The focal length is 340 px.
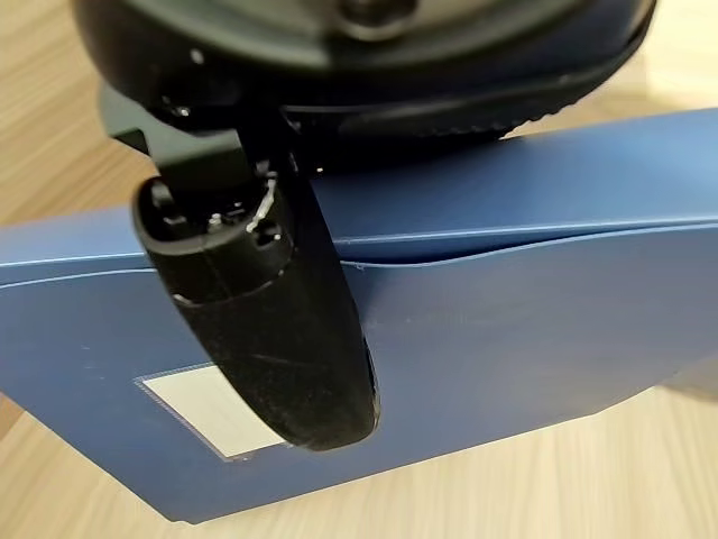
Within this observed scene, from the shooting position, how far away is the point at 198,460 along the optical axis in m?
0.16

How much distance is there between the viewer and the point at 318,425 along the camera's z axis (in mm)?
77

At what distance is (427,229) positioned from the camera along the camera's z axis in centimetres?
8.0

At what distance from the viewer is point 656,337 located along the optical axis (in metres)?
0.13

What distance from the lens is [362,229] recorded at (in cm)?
7.9

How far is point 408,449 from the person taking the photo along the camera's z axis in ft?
0.64

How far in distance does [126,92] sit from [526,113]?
60mm

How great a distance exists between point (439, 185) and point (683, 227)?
2.60 inches

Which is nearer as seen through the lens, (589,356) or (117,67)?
(117,67)

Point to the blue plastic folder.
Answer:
[505,326]

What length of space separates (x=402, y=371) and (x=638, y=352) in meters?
0.10

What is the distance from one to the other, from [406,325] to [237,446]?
10.0cm

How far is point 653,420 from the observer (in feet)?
0.93

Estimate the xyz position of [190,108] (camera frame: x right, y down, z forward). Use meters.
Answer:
(-0.023, -0.023, 0.046)

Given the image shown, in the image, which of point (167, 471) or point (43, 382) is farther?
point (167, 471)

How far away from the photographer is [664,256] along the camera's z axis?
97mm

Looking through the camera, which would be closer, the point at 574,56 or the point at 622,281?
the point at 574,56

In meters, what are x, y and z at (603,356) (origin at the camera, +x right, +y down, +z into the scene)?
(0.100, 0.031, 0.139)
